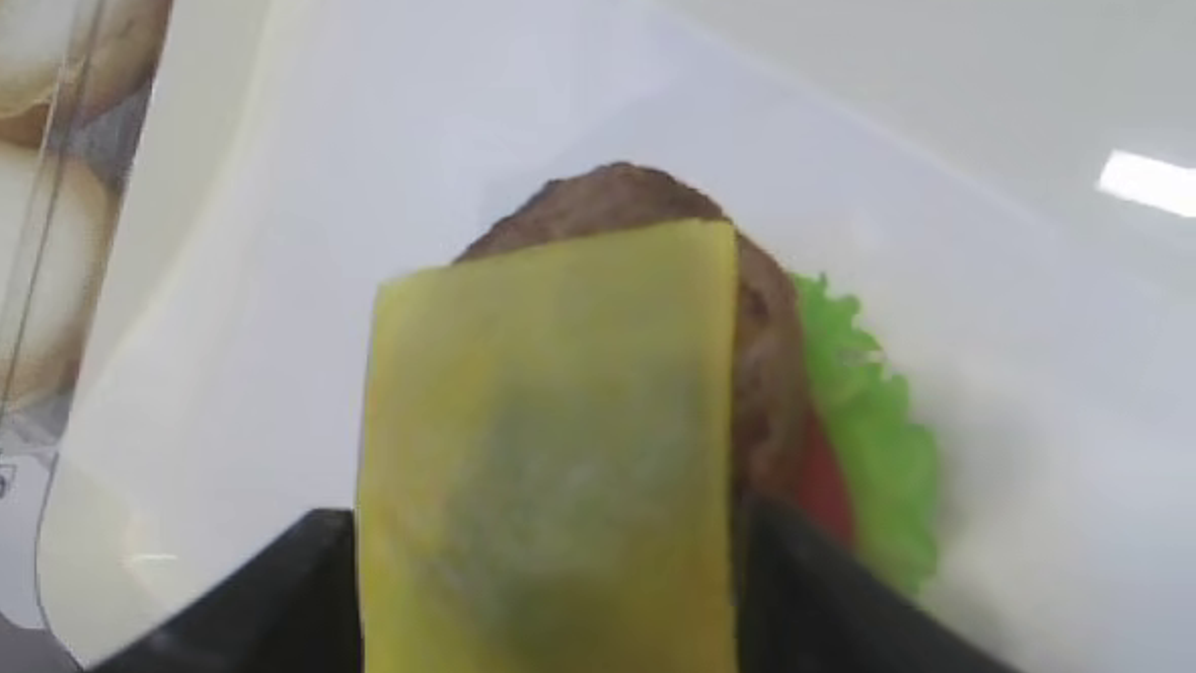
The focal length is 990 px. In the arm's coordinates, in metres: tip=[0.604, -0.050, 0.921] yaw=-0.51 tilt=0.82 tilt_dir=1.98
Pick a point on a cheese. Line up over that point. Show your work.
Cheese: at (548, 513)
Where the gripper would land: (697, 563)
Offset right in the picture ≈ -0.028 m
Offset up in the picture ≈ 0.006 m
Picture right, in the arm's axes = (cos(yaw), sin(yaw)) = (cos(-0.51), sin(-0.51)) = (0.873, -0.488)
Picture up, in the arm's axes = (-sin(yaw), cos(yaw)) = (0.488, 0.873)
Move = offset right × picture right + offset up × picture up = -0.028 × (0.873, -0.488) + 0.006 × (0.488, 0.873) = (-0.022, 0.019) m
Target = tip + move = (0.604, -0.050) + (-0.022, 0.019) = (0.582, -0.031) m
Length of the move = √((-0.022)² + 0.019²) = 0.029 m
Already lined up (within 0.02 m)? 0.029 ≥ 0.02, so no
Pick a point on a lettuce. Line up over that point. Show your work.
Lettuce: at (892, 453)
Where the gripper would land: (697, 563)
Offset right in the picture ≈ 0.021 m
Offset up in the picture ≈ 0.018 m
Picture right, in the arm's axes = (cos(yaw), sin(yaw)) = (cos(-0.51), sin(-0.51)) = (0.873, -0.488)
Picture up, in the arm's axes = (-sin(yaw), cos(yaw)) = (0.488, 0.873)
Move = offset right × picture right + offset up × picture up = 0.021 × (0.873, -0.488) + 0.018 × (0.488, 0.873) = (0.027, 0.005) m
Target = tip + move = (0.604, -0.050) + (0.027, 0.005) = (0.631, -0.045) m
Length of the move = √(0.027² + 0.005²) = 0.027 m
Already lined up (within 0.02 m)? 0.027 ≥ 0.02, so no
